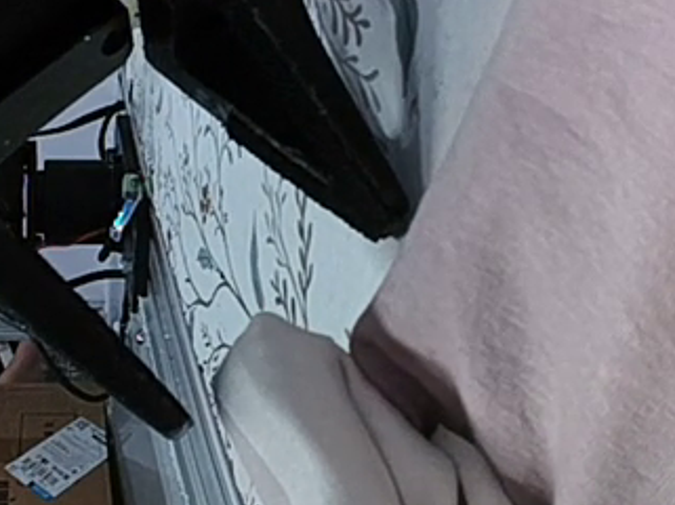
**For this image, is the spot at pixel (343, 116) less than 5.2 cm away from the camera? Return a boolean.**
false

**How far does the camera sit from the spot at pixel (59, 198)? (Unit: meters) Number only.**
0.476

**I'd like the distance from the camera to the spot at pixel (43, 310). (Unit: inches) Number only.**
3.6

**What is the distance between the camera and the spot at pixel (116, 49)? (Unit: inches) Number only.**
6.0

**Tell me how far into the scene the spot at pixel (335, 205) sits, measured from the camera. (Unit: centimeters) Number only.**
12.9

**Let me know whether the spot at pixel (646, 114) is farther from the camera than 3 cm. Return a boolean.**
true

